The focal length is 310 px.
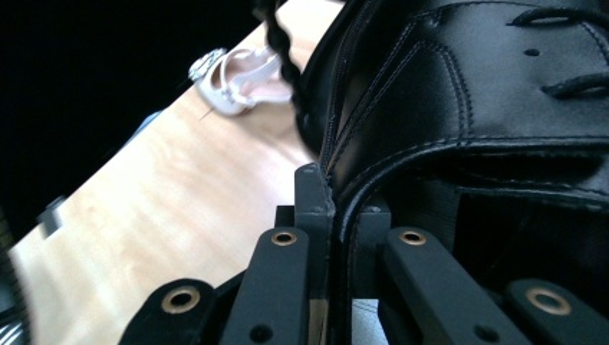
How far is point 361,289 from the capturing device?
8.4cm

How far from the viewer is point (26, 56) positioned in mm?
657

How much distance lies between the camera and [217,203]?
0.36 m

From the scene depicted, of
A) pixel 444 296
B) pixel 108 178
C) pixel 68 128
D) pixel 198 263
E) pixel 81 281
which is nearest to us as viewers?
pixel 444 296

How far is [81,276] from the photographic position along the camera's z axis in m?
0.36

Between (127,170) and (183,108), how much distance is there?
0.385ft

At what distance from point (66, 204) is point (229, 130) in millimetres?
245

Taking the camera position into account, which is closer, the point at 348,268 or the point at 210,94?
the point at 348,268

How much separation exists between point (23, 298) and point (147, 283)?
0.545 feet

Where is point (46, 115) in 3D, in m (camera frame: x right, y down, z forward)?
(-0.550, -0.121, 0.663)

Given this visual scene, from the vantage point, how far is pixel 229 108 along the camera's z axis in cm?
41.0

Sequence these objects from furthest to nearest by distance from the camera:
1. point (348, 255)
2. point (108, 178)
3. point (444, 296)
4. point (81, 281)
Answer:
point (108, 178) → point (81, 281) → point (348, 255) → point (444, 296)

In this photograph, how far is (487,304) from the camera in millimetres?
54

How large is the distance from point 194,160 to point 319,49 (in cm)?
23.3

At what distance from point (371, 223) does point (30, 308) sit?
45.0cm

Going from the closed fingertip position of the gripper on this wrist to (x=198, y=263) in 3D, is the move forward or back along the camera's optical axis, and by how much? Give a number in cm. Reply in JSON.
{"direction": "forward", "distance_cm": 21.7}

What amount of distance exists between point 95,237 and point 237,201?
189 mm

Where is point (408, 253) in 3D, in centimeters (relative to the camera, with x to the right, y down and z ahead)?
(2.3, 1.8, 6.9)

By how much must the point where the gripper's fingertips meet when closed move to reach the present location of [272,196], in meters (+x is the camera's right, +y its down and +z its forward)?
(-0.044, 0.020, 0.237)

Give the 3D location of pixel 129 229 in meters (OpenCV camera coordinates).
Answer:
(-0.210, 0.069, 0.375)

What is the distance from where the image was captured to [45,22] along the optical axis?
0.69 meters

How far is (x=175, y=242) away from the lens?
0.35 meters

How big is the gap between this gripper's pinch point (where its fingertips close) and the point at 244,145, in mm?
297

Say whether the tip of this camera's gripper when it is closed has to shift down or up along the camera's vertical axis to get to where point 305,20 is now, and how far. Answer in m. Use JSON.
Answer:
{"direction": "up", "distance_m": 0.248}

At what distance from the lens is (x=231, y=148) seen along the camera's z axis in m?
0.40

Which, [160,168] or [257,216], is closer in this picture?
[257,216]

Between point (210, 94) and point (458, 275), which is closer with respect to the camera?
point (458, 275)
